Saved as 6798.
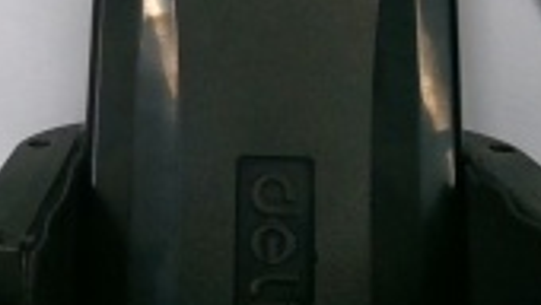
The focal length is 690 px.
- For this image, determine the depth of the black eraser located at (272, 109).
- 8.0 cm.
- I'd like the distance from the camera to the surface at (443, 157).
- 8.3 cm.
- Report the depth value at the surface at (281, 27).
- 8.1 cm.
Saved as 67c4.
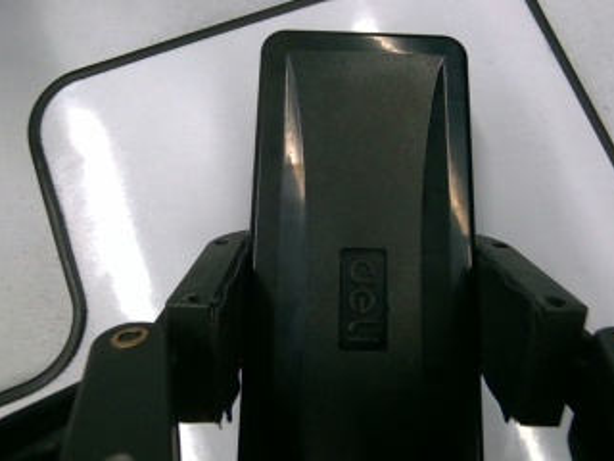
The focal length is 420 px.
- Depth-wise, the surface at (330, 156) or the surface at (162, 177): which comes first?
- The surface at (330, 156).
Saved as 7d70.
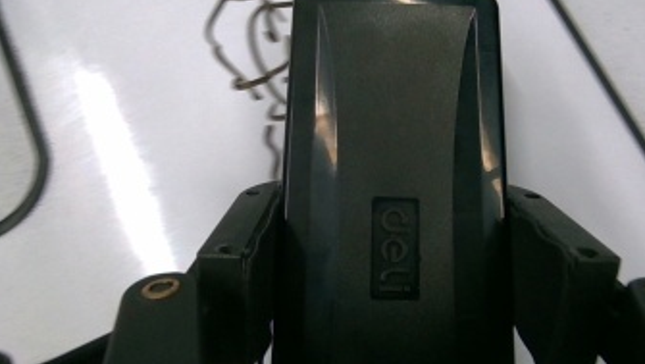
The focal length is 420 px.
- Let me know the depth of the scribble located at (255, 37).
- 12.8 cm.
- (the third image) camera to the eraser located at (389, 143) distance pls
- 8.1 cm.
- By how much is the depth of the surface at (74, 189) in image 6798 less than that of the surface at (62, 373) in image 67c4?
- 3.4 cm.
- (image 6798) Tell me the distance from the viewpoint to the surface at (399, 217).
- 8.0 cm.
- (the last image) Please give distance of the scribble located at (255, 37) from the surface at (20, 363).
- 10.8 cm.
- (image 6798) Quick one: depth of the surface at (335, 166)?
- 8.0 cm.
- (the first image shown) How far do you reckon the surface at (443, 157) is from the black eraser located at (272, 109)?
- 2.1 cm.
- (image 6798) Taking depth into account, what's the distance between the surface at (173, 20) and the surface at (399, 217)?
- 3.4 cm.
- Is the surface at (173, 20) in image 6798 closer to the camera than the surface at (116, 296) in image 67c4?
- Yes.
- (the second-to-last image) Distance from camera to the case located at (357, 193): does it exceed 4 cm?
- Yes.
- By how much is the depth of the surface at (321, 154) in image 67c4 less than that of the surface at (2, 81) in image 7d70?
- 4.7 cm.
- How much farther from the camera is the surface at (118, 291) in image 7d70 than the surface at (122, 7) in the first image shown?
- 3.5 cm.
